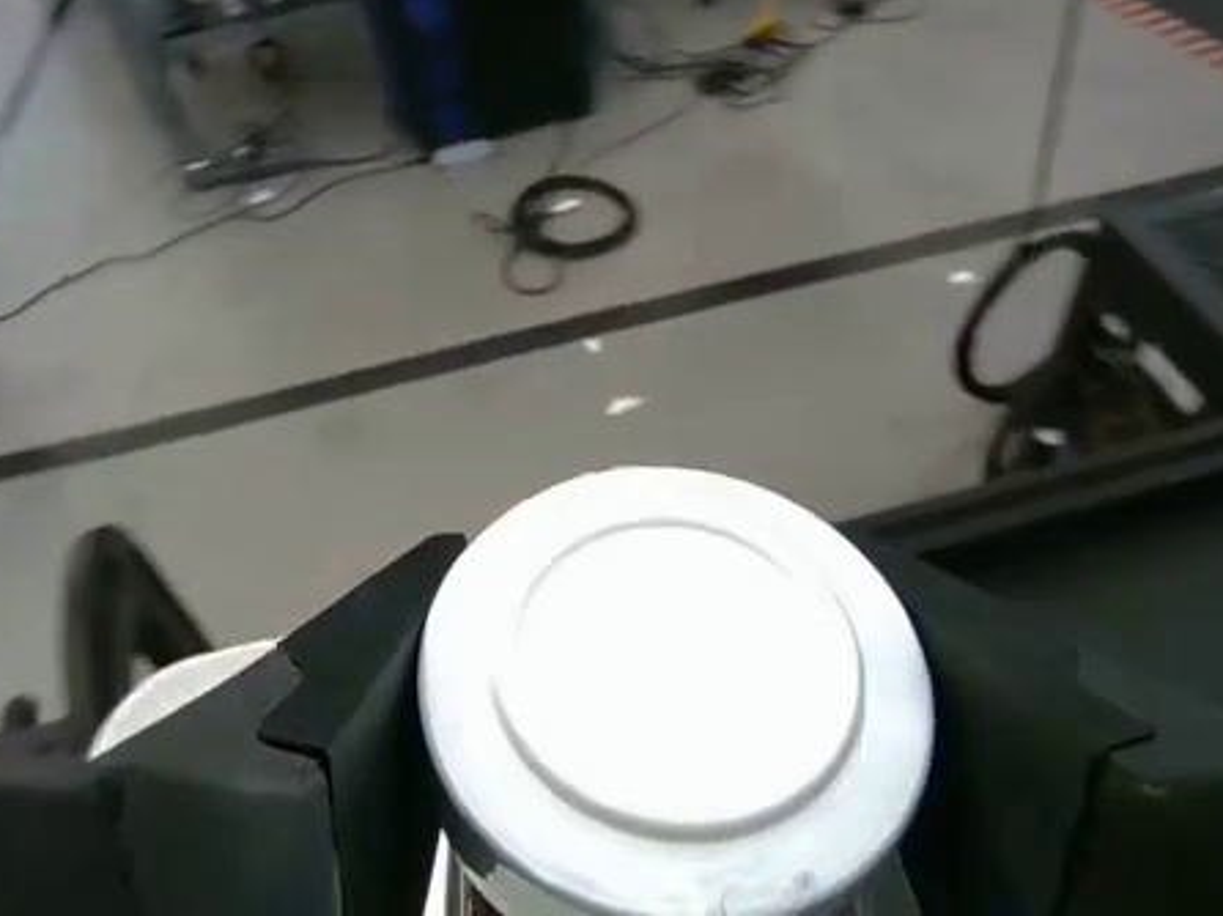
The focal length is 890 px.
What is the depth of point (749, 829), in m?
0.07
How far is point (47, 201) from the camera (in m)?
2.37
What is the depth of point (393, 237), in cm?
205.6
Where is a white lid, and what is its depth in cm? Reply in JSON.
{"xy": [675, 678], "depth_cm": 8.2}
